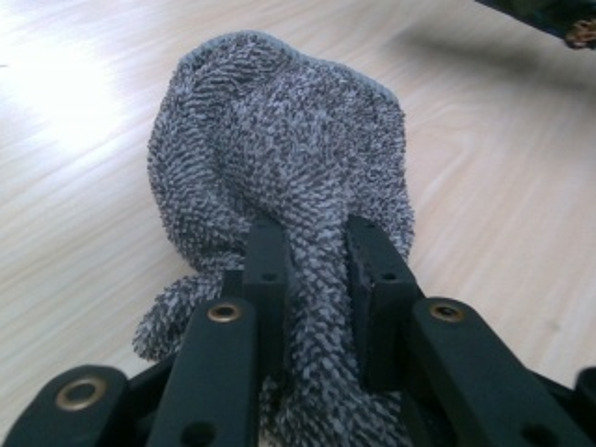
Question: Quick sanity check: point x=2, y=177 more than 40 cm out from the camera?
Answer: No.

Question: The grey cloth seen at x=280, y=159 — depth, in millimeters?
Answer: About 104 mm.

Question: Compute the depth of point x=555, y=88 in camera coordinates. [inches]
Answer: About 12.3 in.

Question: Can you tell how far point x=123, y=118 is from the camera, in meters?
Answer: About 0.221 m.

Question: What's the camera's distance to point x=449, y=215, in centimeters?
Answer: About 21.3 cm.

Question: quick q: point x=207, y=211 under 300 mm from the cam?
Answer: Yes.

